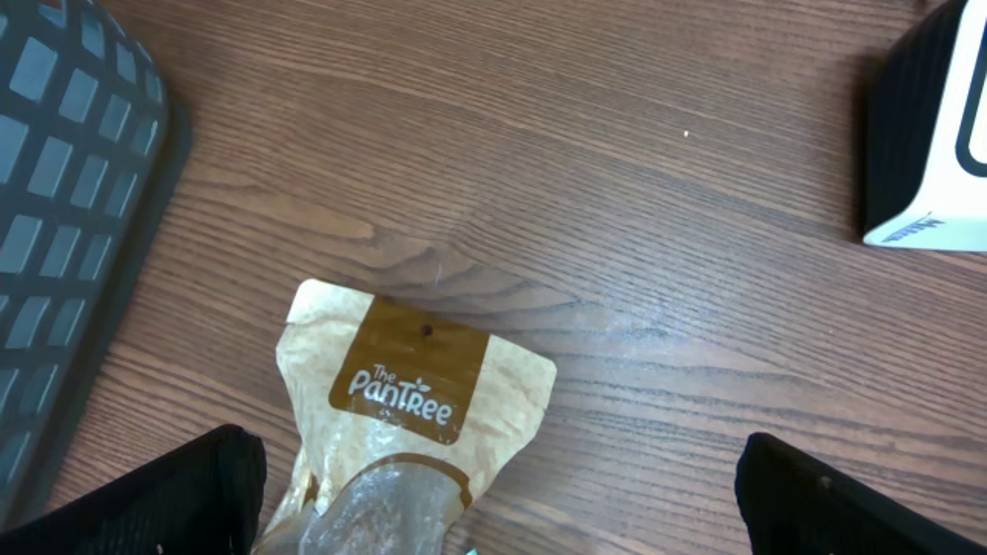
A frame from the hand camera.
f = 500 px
From the fingertips, the distance to the brown Pantree pouch at (x=420, y=393) comes to 163 mm.
